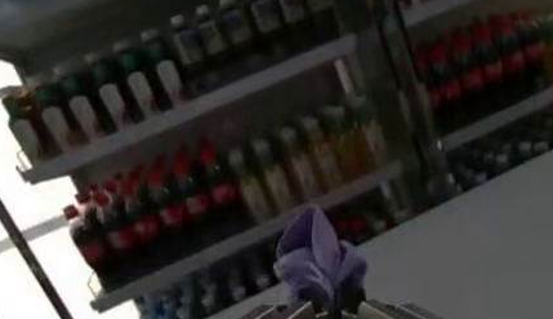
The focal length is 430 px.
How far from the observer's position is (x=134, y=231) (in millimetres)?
1098

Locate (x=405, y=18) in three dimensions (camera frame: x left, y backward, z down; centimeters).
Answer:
(-35.0, -115.6, -37.8)

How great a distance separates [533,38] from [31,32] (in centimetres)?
137.4

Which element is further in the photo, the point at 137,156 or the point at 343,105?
the point at 137,156

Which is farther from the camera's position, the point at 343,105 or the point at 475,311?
the point at 343,105

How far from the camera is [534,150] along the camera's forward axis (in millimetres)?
1223

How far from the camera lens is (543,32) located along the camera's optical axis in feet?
3.993

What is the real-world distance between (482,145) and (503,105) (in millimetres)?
191

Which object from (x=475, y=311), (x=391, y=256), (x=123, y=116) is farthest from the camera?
(x=123, y=116)

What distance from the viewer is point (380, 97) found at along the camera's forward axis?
1.146 m

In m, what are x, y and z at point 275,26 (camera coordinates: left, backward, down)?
(0.001, -1.134, -0.343)

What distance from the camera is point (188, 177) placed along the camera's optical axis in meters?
1.113

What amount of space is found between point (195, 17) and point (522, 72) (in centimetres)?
92.5

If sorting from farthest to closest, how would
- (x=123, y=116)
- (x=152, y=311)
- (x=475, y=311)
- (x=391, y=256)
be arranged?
(x=152, y=311), (x=123, y=116), (x=391, y=256), (x=475, y=311)

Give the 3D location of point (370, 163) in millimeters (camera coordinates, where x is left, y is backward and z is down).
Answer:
(-263, -1171, 12)

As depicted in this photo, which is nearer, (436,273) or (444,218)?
(436,273)

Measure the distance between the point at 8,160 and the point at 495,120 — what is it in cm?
165.7

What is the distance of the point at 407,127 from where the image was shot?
107.5cm

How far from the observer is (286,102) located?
4.743 feet

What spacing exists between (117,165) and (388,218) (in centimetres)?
86.7

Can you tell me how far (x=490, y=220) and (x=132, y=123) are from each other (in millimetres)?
880

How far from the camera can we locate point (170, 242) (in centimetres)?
112.8

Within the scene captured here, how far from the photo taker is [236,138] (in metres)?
1.315
